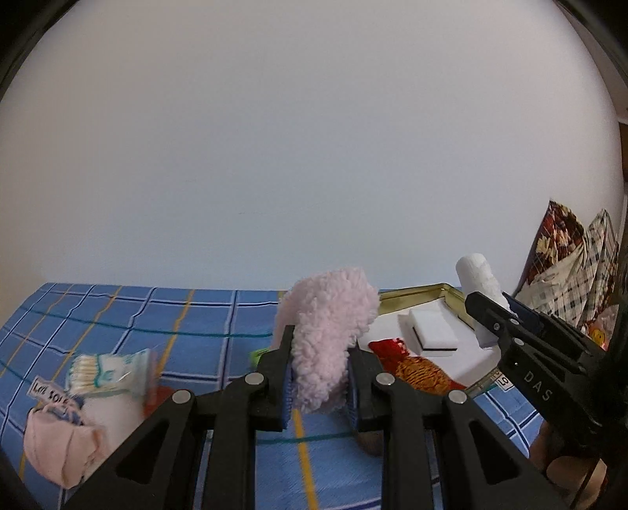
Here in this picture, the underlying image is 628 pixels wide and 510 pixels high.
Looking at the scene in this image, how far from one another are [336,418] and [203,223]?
0.32m

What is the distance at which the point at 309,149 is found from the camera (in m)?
0.32

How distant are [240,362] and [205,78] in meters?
0.39

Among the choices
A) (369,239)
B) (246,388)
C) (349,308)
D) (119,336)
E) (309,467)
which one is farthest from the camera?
(369,239)

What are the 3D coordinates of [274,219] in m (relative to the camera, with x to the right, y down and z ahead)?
(-0.059, -0.073, 0.360)

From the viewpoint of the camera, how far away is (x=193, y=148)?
290mm

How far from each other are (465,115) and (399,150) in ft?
0.57

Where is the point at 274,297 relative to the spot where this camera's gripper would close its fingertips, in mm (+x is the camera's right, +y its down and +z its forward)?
(-64, 15, 265)

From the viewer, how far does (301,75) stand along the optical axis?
268mm

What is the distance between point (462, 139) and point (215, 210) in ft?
1.47

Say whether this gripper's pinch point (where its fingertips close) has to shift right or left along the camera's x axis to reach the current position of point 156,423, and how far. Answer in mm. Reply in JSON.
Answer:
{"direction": "left", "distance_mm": 47}

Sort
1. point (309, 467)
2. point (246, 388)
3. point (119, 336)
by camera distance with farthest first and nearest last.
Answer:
point (119, 336) → point (309, 467) → point (246, 388)

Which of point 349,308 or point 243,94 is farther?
point 243,94

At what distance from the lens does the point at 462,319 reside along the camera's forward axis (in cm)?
37.2

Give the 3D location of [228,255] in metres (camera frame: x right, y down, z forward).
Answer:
(-0.137, -0.018, 0.370)

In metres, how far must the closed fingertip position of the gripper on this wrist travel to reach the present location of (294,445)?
0.13

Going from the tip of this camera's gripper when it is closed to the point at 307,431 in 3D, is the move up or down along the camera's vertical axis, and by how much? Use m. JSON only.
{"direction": "down", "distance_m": 0.116}

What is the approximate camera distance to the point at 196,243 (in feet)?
1.15

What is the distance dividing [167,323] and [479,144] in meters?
0.62

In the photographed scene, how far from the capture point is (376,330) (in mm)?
329

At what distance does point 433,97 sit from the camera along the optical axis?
0.971 ft

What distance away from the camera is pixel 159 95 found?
237mm

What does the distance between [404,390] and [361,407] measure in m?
0.01

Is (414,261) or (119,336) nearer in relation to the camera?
(119,336)

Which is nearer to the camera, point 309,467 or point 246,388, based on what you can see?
point 246,388

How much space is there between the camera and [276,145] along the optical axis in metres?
0.31

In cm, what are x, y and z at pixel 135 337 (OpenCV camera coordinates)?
(-24.5, 9.7, 25.6)
